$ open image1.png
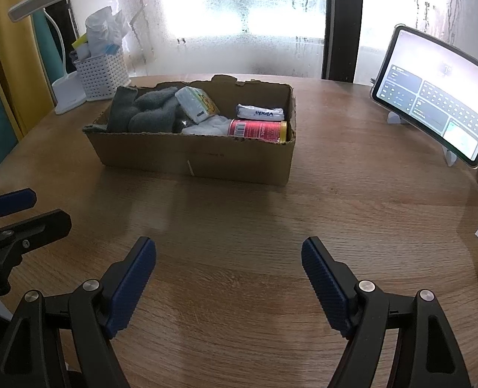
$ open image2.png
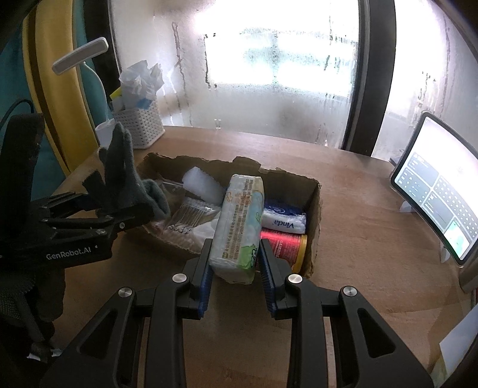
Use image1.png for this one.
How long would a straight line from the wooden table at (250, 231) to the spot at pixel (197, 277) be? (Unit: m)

Best guess: 0.067m.

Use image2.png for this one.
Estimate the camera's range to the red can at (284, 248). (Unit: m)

Its depth is about 0.158m.

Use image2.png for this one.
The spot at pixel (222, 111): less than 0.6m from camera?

Yes

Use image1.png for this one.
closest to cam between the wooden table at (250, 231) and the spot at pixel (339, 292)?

The spot at pixel (339, 292), by the look of it.

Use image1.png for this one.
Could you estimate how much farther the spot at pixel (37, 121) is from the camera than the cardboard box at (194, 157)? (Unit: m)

0.171m more distance.

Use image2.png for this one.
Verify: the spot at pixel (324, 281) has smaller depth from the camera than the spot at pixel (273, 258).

No

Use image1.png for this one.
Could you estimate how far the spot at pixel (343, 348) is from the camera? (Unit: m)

About 0.143m.

